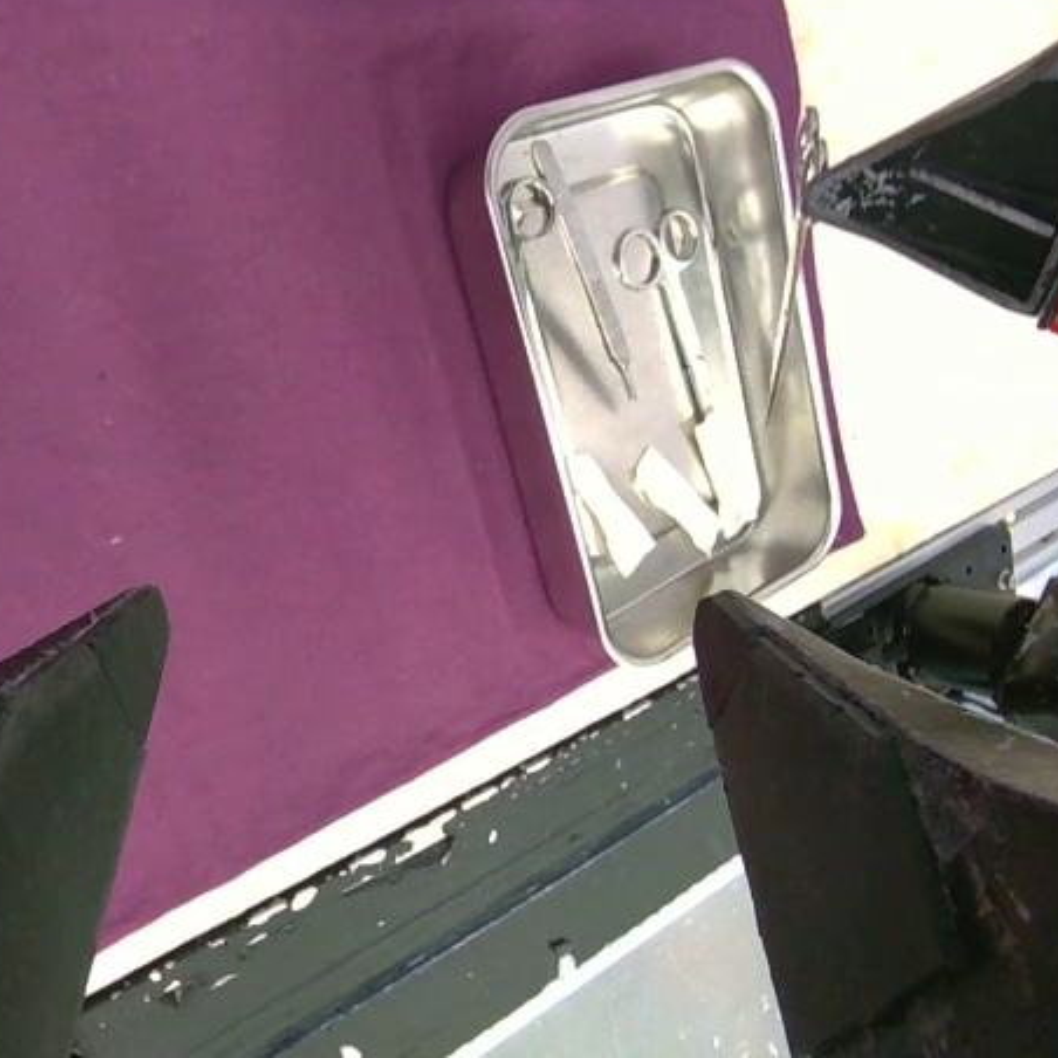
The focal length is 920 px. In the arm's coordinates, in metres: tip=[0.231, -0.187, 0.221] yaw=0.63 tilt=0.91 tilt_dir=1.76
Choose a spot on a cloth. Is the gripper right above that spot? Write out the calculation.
Cloth: at (64, 286)
Going straight down, the gripper lands at: (161, 512)
Offset right in the picture ≈ -0.032 m
Offset up in the picture ≈ 0.079 m
Picture right, in the arm's axes = (cos(yaw), sin(yaw)) = (cos(0.63), sin(0.63)) = (0.808, 0.589)
Picture up, in the arm's axes = (-sin(yaw), cos(yaw)) = (-0.589, 0.808)
Move = offset right × picture right + offset up × picture up = -0.032 × (0.808, 0.589) + 0.079 × (-0.589, 0.808) = (-0.072, 0.045) m
Target = tip + move = (0.231, -0.187) + (-0.072, 0.045) = (0.159, -0.142) m
Length of the move = √((-0.072)² + 0.045²) = 0.085 m
Lined up (within 0.02 m)? 0.085 ≥ 0.02, so no
